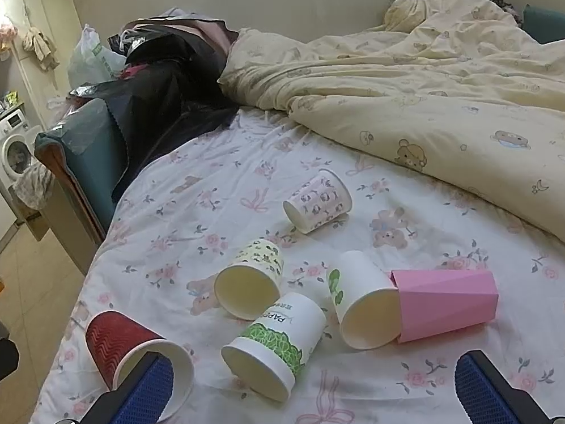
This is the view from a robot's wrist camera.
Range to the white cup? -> Around 28.8 centimeters.
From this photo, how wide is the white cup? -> 5.9 centimeters, roughly.
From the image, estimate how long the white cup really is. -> It measures roughly 9.7 centimeters.
